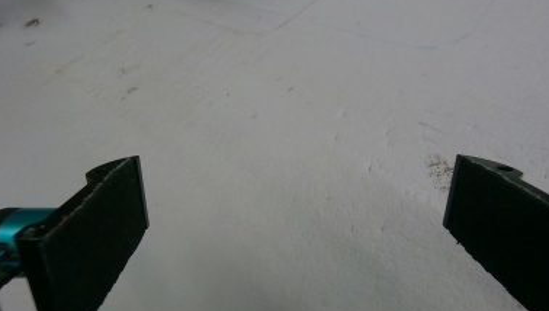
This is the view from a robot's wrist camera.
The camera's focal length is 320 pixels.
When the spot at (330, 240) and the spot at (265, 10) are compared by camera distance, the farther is the spot at (265, 10).
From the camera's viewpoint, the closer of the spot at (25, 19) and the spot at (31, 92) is the spot at (31, 92).
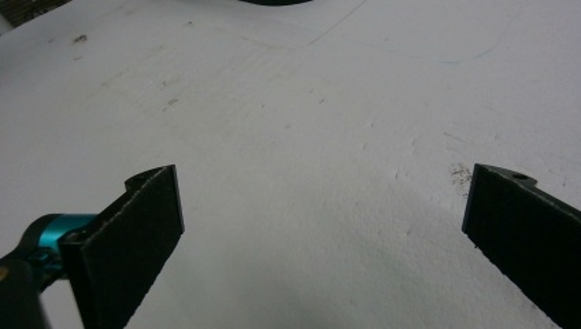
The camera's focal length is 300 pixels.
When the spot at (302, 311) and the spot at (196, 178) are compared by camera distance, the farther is the spot at (196, 178).
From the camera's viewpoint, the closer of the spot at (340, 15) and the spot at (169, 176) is the spot at (169, 176).
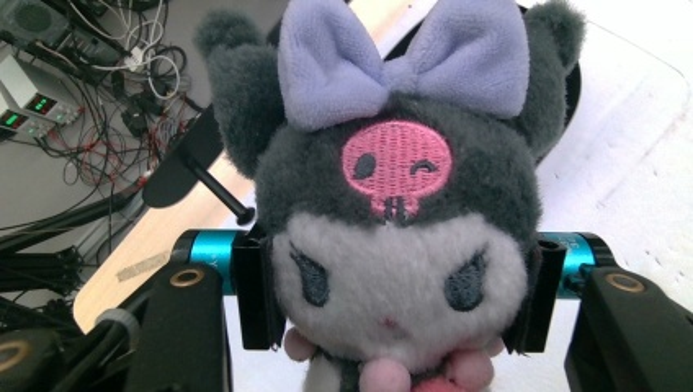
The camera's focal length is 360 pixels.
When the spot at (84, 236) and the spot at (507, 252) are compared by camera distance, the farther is the spot at (84, 236).
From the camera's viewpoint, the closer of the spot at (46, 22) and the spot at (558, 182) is the spot at (558, 182).
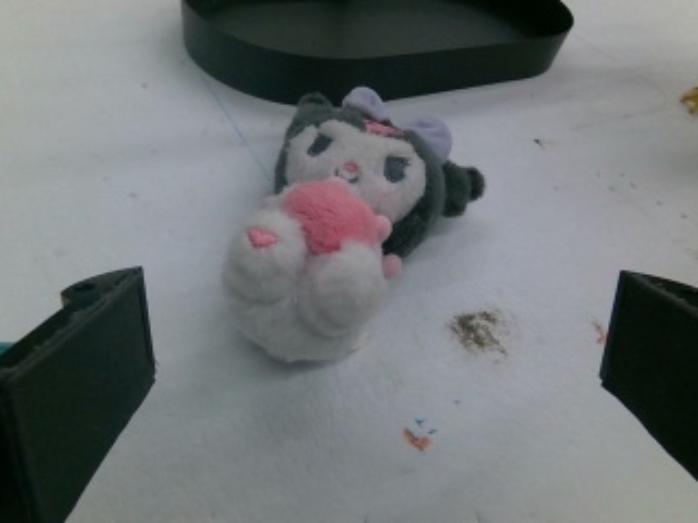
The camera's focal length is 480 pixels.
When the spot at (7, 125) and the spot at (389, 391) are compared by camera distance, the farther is the spot at (7, 125).
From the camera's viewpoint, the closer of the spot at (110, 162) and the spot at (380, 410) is the spot at (380, 410).
